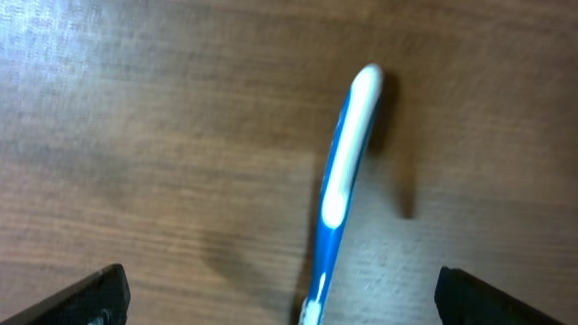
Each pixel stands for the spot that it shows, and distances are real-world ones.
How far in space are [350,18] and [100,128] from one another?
8.6 centimetres

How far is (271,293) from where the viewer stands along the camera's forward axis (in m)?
0.13

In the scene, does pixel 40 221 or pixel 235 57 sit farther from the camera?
pixel 40 221

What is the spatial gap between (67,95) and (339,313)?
0.12 meters

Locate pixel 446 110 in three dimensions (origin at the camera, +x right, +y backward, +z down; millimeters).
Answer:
(50, -101, -16)

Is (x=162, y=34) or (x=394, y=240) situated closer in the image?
(x=162, y=34)

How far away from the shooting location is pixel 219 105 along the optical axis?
0.334 feet

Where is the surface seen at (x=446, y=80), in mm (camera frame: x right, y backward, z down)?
(48, -98, -25)

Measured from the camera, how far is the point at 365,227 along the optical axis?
0.12 m

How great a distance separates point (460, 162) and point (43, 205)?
147 millimetres

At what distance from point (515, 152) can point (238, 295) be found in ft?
0.37

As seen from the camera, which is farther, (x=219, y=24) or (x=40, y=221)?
(x=40, y=221)

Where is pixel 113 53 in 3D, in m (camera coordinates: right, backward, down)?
(-0.053, -0.097, -0.033)

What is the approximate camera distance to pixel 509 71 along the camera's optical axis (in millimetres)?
96

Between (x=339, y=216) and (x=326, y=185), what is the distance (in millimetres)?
10

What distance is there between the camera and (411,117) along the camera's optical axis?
10.2 cm

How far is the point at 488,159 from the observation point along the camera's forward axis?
10.6 cm

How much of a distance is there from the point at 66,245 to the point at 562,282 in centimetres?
18.9

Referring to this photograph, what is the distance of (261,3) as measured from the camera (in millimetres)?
92

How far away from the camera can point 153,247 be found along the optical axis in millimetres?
120

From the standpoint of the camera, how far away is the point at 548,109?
0.10 m
